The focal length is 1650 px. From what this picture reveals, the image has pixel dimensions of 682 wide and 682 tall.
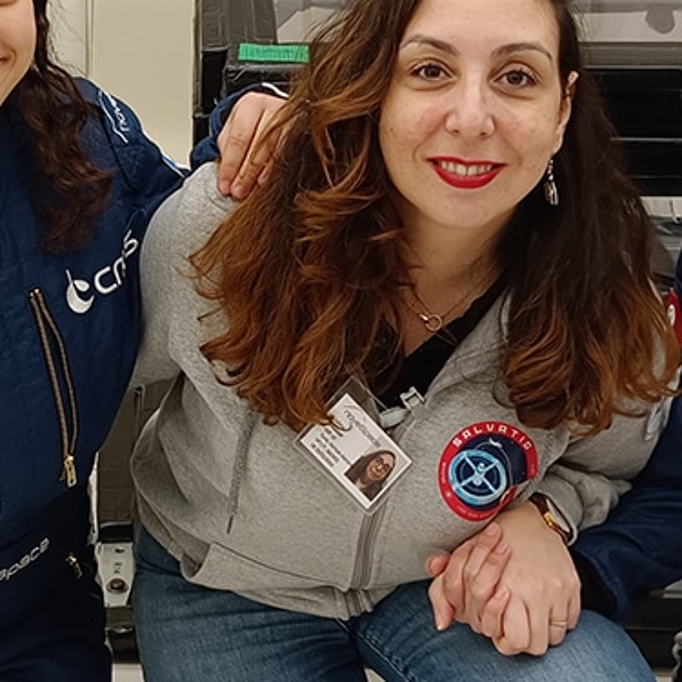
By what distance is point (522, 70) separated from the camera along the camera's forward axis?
4.27 feet

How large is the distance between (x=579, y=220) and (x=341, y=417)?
258 mm

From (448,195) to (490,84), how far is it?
9 cm

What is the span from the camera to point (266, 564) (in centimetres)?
148

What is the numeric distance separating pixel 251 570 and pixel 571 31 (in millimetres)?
549

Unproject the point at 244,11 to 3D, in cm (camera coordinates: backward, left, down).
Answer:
(-175, 10, -34)

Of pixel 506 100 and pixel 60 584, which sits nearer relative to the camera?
pixel 506 100

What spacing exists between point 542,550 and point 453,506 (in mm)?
89

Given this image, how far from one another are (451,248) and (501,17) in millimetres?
202

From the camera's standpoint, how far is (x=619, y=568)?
57.5 inches

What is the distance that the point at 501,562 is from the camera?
1.41 meters

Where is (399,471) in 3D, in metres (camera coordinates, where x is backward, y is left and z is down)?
(-1.39, -0.05, 0.11)

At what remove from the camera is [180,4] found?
2554 millimetres

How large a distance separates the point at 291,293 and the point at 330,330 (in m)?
0.04

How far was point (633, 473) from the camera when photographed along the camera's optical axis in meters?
1.51

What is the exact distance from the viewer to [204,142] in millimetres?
1510

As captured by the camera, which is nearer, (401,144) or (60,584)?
(401,144)

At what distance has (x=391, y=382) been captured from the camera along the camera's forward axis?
1.40 meters

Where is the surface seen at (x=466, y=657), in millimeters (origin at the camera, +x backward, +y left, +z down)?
(-1433, -110, 278)

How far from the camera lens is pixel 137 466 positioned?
5.19 feet
